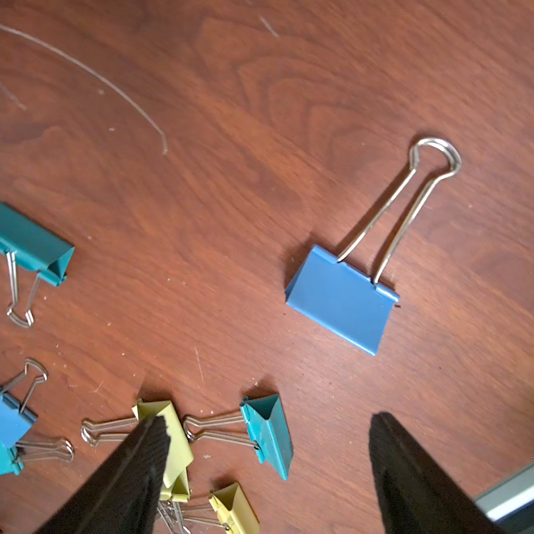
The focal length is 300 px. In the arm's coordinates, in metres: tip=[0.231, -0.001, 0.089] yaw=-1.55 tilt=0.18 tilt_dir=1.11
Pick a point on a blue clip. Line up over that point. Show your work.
Blue clip: pixel (342, 300)
Spot straight below the gripper: (297, 300)
Gap right in the image ≈ 0.024 m
Gap up in the image ≈ 0.011 m
Image right, in the arm's axes = (cos(yaw), sin(yaw)) = (cos(-1.55), sin(-1.55)) = (0.021, -1.000)
Image up, in the arm's axes = (-sin(yaw), cos(yaw)) = (1.000, 0.021)
Move = gap right × image right + gap up × image up = 0.024 × (0.021, -1.000) + 0.011 × (1.000, 0.021) = (0.012, -0.024) m
Target = tip + move = (0.231, -0.001) + (0.012, -0.024) = (0.243, -0.025) m
Length of the move = √(0.012² + (-0.024)²) = 0.027 m
Already lined up (within 0.02 m)? 0.027 ≥ 0.02, so no
